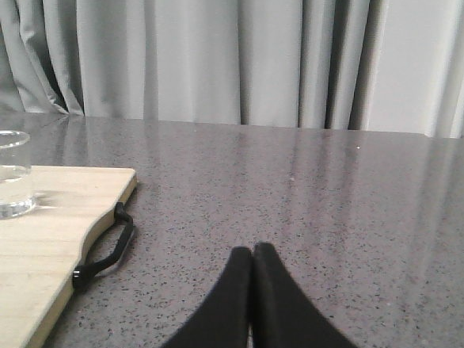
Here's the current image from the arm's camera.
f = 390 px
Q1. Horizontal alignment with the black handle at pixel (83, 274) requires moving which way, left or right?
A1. left

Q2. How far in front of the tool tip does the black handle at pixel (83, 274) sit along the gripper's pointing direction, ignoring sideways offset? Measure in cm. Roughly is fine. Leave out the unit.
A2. 12

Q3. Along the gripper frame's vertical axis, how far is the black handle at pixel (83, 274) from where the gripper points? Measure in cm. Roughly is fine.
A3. down: 9

